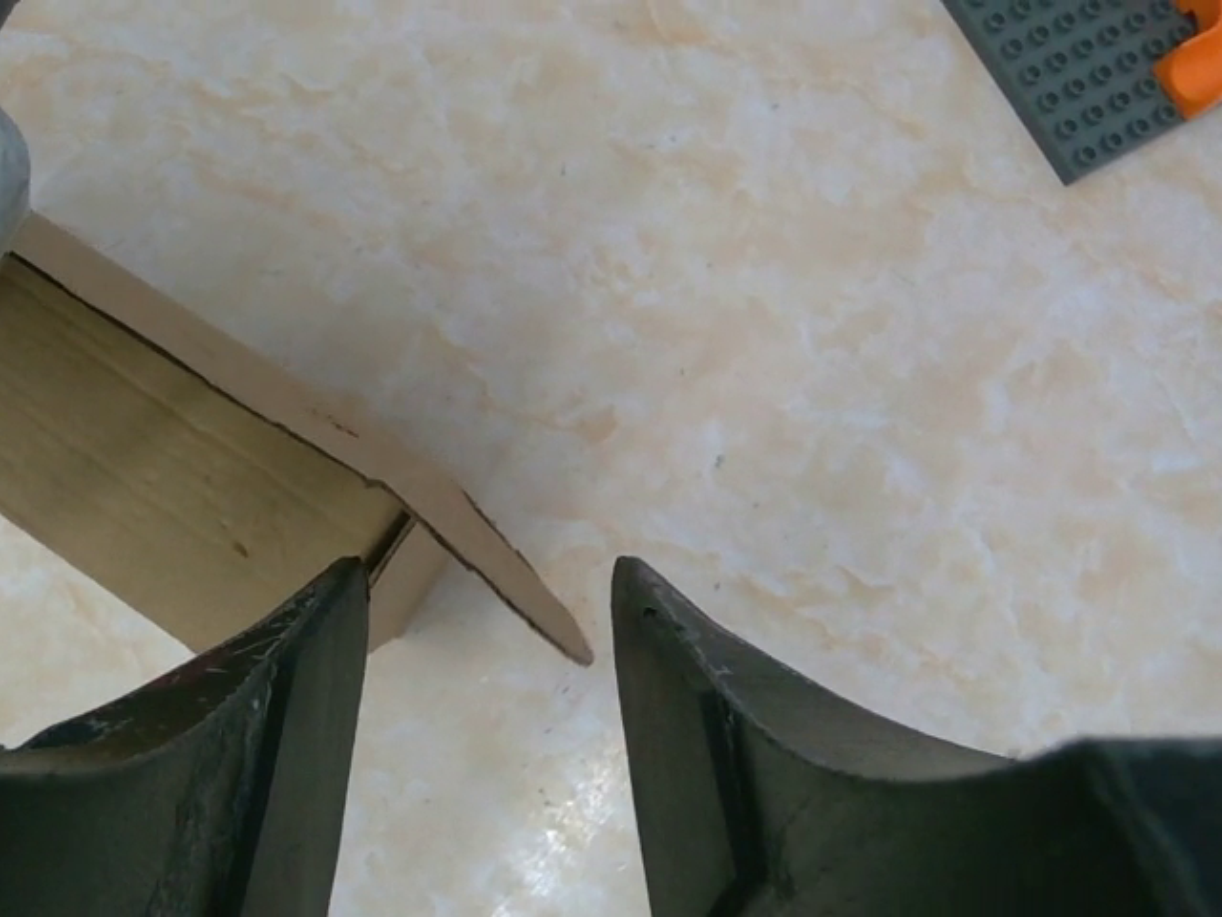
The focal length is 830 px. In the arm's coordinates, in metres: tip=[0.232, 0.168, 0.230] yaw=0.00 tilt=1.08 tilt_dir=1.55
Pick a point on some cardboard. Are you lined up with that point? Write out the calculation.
Cardboard: at (98, 421)
Going straight down, the gripper lands at: (478, 615)
Error right in the picture ≈ -0.087 m
Error up in the picture ≈ 0.037 m
Picture right, in the arm's axes = (cos(yaw), sin(yaw)) = (cos(0.00), sin(0.00)) = (1.000, 0.000)
Picture up, in the arm's axes = (-sin(yaw), cos(yaw)) = (0.000, 1.000)
Move = error right × picture right + error up × picture up = -0.087 × (1.000, 0.000) + 0.037 × (0.000, 1.000) = (-0.087, 0.037) m
Goal = tip + move = (0.232, 0.168) + (-0.087, 0.037) = (0.145, 0.205) m
Length of the move = √((-0.087)² + 0.037²) = 0.095 m
Lined up (within 0.02 m)? 0.095 ≥ 0.02, so no
